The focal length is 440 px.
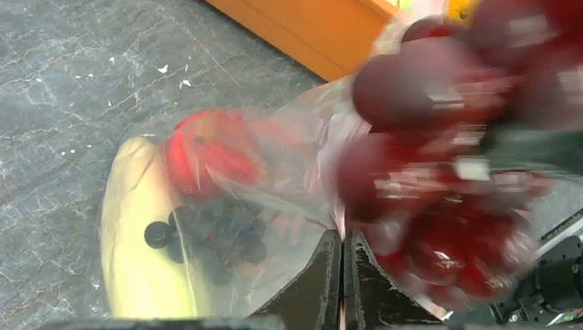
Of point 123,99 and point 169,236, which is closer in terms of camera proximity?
point 169,236

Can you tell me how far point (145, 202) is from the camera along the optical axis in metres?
0.358

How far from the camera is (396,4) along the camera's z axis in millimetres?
427

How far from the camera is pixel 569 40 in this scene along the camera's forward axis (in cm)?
8.3

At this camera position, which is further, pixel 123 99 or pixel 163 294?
pixel 123 99

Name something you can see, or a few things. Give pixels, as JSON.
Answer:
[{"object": "thin pinkish zipper", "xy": [340, 217]}]

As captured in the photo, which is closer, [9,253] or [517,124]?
[517,124]

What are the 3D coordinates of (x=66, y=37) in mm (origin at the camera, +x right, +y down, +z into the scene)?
(-206, -118, 440)

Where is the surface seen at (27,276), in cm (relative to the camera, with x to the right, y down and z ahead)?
(-20.2, 8.7, 36.1)

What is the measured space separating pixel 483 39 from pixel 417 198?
0.038 meters

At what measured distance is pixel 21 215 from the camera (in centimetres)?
37.5

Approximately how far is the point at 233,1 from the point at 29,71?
0.194 m

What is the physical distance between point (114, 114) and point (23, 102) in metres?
0.069

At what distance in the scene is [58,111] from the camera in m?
0.414

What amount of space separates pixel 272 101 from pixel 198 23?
0.114 m

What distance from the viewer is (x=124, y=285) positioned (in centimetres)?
33.9

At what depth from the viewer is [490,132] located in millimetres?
95

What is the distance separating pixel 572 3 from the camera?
81mm
